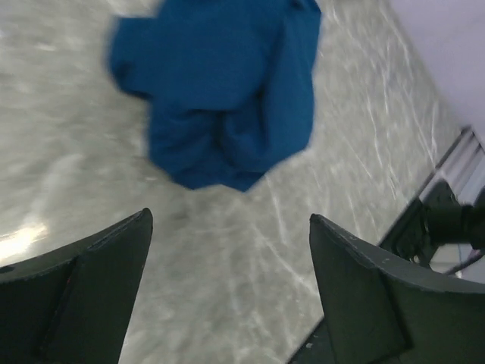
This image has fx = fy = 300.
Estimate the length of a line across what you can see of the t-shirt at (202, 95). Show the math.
True size ≈ 18.6 cm
Opposite edges: (134, 95), (314, 95)
Apparent size = 314 - 134 = 180 px
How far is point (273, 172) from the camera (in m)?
0.372
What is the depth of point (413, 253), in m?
0.459
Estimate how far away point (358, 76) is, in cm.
48.7
